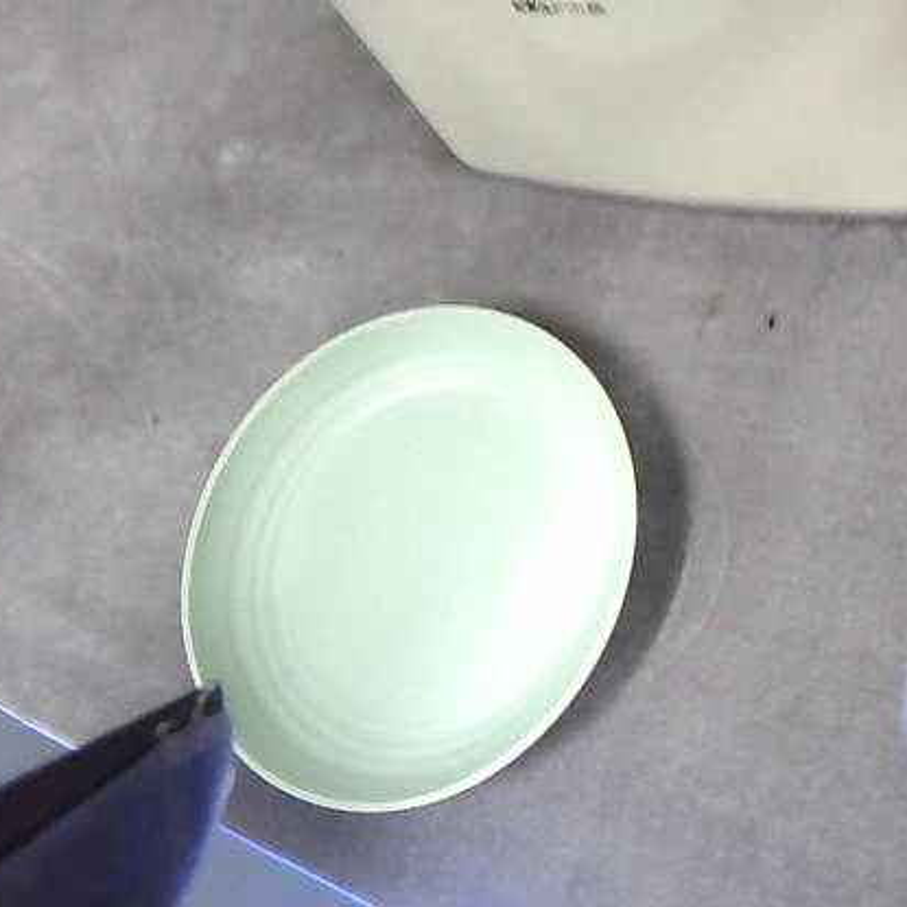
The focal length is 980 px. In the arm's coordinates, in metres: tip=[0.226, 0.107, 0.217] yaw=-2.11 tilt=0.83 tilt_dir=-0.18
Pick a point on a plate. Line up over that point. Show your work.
Plate: pixel (407, 547)
Where the gripper would land: (806, 836)
Error right in the image ≈ -0.148 m
Error up in the image ≈ 0.112 m
Image right, in the arm's axes = (cos(yaw), sin(yaw)) = (cos(-2.11), sin(-2.11)) = (-0.513, -0.858)
Image up, in the arm's axes = (-sin(yaw), cos(yaw)) = (0.858, -0.513)
Move = error right * image right + error up * image up = -0.148 * (-0.513, -0.858) + 0.112 * (0.858, -0.513) = (0.172, 0.070) m
New position = tip + move = (0.226, 0.107) + (0.172, 0.070) = (0.398, 0.177) m
Distance to move = sqrt(0.172^2 + 0.070^2) = 0.186 m
Lined up before the move (within 0.02 m)? 0.186 >= 0.02, so no
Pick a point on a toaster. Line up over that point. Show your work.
Toaster: pixel (739, 110)
Where the gripper would land: (806, 836)
Error right in the image ≈ 0.010 m, after correcting for the viewing angle (in raw pixels, the point is left of the landing spot)
Error up in the image ≈ 0.212 m
Image right, in the arm's axes = (cos(yaw), sin(yaw)) = (cos(-2.11), sin(-2.11)) = (-0.513, -0.858)
Image up, in the arm's axes = (-sin(yaw), cos(yaw)) = (0.858, -0.513)
Move = error right * image right + error up * image up = 0.010 * (-0.513, -0.858) + 0.212 * (0.858, -0.513) = (0.177, -0.117) m
New position = tip + move = (0.226, 0.107) + (0.177, -0.117) = (0.403, -0.010) m
Distance to move = sqrt(0.177^2 + (-0.117)^2) = 0.212 m
Lined up before the move (within 0.02 m)? 0.212 >= 0.02, so no
